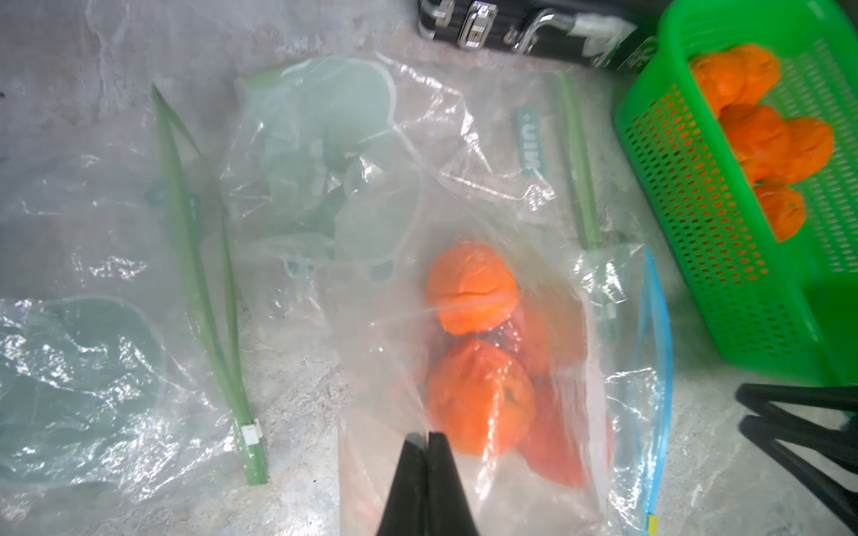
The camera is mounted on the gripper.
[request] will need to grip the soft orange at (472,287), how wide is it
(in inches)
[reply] That'd be about 2.6 in.
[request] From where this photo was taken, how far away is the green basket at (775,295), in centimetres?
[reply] 24.2 cm, roughly.
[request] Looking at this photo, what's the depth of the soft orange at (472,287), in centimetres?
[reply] Estimated at 23.5 cm.
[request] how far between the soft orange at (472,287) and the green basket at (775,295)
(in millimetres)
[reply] Looks like 247 mm.
